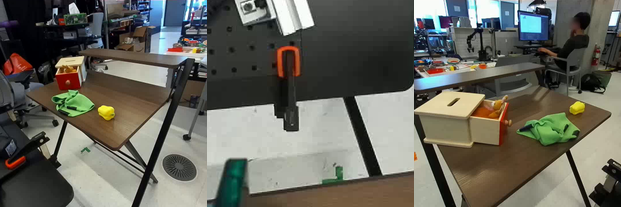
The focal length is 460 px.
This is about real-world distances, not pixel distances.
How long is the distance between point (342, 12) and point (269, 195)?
0.900ft

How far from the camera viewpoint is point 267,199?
659 millimetres

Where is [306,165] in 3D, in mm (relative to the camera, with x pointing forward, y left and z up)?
(1411, 13, -191)

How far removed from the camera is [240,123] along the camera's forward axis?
1356 millimetres

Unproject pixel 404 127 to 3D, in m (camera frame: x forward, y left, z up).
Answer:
(1.448, -0.291, -0.077)

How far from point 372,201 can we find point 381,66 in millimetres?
207

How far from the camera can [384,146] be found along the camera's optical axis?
1452 millimetres

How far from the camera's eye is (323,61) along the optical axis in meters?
0.606

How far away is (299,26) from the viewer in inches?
22.13

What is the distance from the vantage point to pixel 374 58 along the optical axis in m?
0.616

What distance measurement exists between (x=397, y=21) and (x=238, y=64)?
0.214 metres

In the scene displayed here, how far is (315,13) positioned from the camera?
1.939 ft

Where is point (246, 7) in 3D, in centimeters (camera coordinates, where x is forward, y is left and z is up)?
(56.5, 7.8, 11.6)

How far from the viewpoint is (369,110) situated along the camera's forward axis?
4.654 ft

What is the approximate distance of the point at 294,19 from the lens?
56.1 cm
